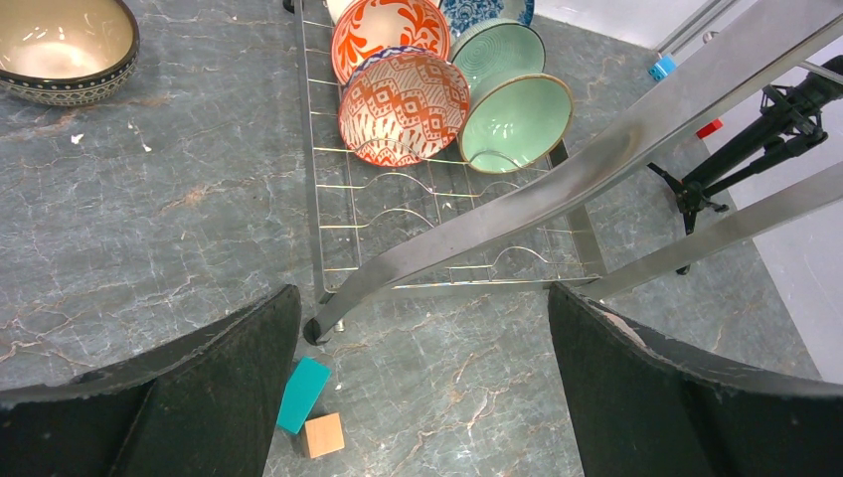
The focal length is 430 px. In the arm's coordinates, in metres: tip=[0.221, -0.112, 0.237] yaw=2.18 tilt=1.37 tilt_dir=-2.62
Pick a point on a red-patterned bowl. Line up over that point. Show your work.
Red-patterned bowl: pixel (405, 98)
Spot straight below the gripper: (310, 381)
Gap right in the image ≈ 0.047 m
Gap up in the image ≈ 0.251 m
Image right, in the arm's axes = (cos(yaw), sin(yaw)) = (cos(2.18), sin(2.18)) = (-0.572, 0.820)
Image up, in the arm's axes = (-sin(yaw), cos(yaw)) = (-0.820, -0.572)
Move = gap right × image right + gap up × image up = 0.047 × (-0.572, 0.820) + 0.251 × (-0.820, -0.572) = (-0.233, -0.105) m
Target = tip + move = (0.221, -0.112) + (-0.233, -0.105) = (-0.012, -0.217) m
Distance to move = √((-0.233)² + (-0.105)²) = 0.256 m
Lined up before the move (within 0.02 m)? 0.256 ≥ 0.02, so no
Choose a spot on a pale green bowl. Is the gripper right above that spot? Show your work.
Pale green bowl: pixel (522, 99)
Spot straight below the gripper: (310, 381)
Gap right in the image ≈ 0.154 m
Gap up in the image ≈ 0.258 m
Image right, in the arm's axes = (cos(yaw), sin(yaw)) = (cos(2.18), sin(2.18)) = (-0.572, 0.820)
Image up, in the arm's axes = (-sin(yaw), cos(yaw)) = (-0.820, -0.572)
Move = gap right × image right + gap up × image up = 0.154 × (-0.572, 0.820) + 0.258 × (-0.820, -0.572) = (-0.300, -0.021) m
Target = tip + move = (0.221, -0.112) + (-0.300, -0.021) = (-0.079, -0.133) m
Distance to move = √((-0.300)² + (-0.021)²) = 0.301 m
Lined up (within 0.02 m)? 0.301 ≥ 0.02, so no
